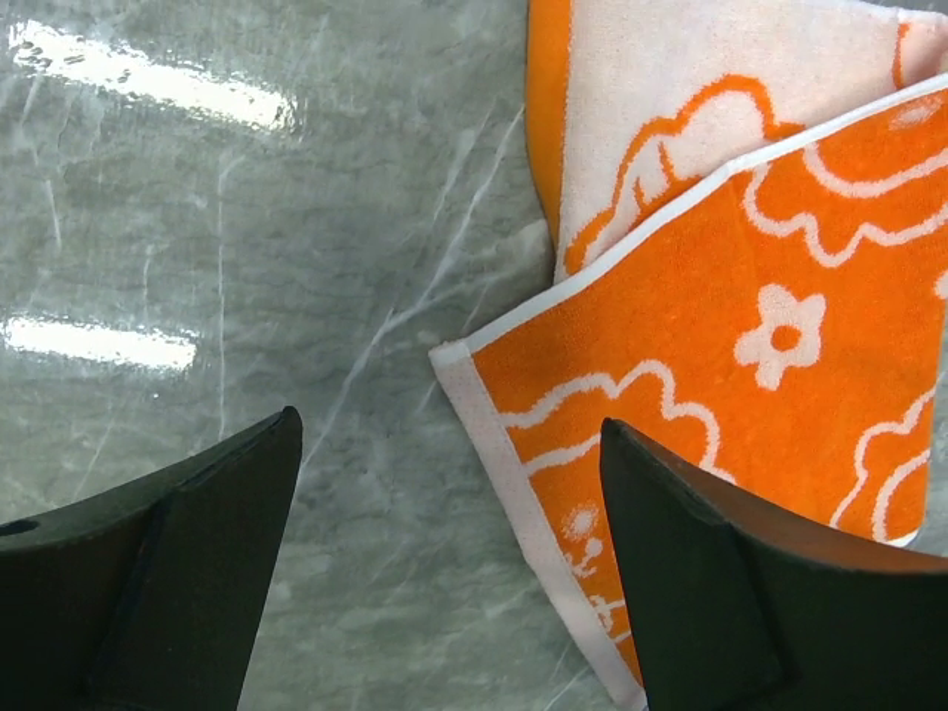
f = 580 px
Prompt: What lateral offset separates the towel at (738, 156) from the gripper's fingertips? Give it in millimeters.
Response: The left-right offset of the towel at (738, 156) with respect to the end effector is 115 millimeters to the right.

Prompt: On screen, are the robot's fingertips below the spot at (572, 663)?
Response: No.

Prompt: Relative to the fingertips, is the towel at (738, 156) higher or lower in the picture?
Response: In the picture, the towel at (738, 156) appears higher than the fingertips.

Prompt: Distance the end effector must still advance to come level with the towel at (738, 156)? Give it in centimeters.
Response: The towel at (738, 156) lies ahead of the gripper tips, along the gripper axis, by 13.7 centimeters.

